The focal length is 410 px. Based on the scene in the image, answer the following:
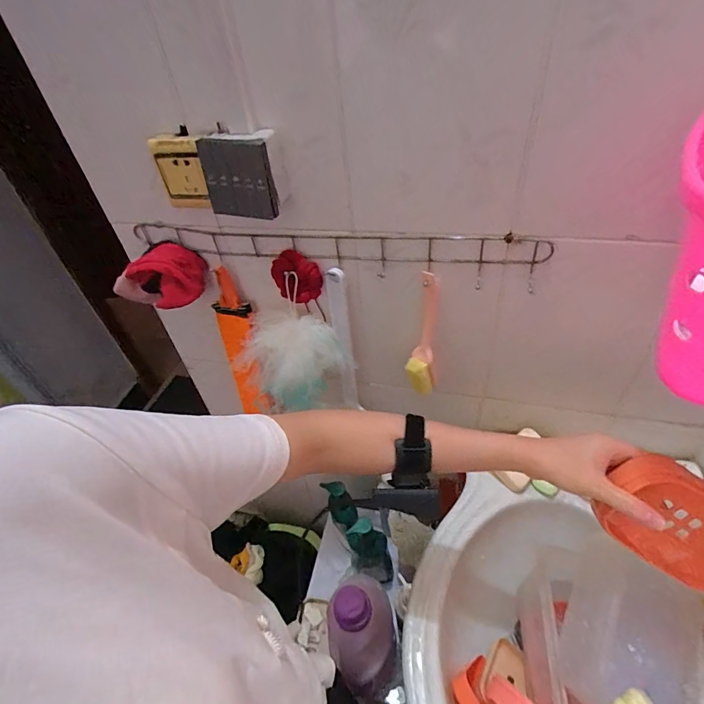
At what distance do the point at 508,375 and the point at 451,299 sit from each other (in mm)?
175

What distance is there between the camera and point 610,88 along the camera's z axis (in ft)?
1.19

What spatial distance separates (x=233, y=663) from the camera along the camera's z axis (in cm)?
24.4

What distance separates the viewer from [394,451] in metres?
0.41

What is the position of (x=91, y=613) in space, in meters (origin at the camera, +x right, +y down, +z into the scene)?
(-0.120, 0.120, 0.188)

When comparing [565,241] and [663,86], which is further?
[565,241]

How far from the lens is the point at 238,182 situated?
47.5 centimetres

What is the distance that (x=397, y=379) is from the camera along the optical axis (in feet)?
2.32

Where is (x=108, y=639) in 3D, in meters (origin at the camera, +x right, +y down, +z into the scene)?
(-0.112, 0.133, 0.188)

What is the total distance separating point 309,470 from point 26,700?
264 millimetres

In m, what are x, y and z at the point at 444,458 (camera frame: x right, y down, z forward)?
(0.095, 0.110, 0.423)

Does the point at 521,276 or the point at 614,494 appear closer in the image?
the point at 614,494

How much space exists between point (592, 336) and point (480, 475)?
0.909 feet

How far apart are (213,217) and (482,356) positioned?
43.7 centimetres

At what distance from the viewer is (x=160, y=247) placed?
604mm

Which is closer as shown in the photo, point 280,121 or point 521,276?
point 280,121

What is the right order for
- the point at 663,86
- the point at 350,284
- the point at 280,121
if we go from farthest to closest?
the point at 350,284 → the point at 280,121 → the point at 663,86

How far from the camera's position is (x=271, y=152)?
1.538 feet

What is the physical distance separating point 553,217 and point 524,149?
0.09 meters

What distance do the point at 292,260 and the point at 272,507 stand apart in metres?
0.91

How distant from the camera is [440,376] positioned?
0.66m

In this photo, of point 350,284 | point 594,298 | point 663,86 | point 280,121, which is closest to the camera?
point 663,86

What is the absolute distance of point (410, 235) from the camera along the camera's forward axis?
521 millimetres
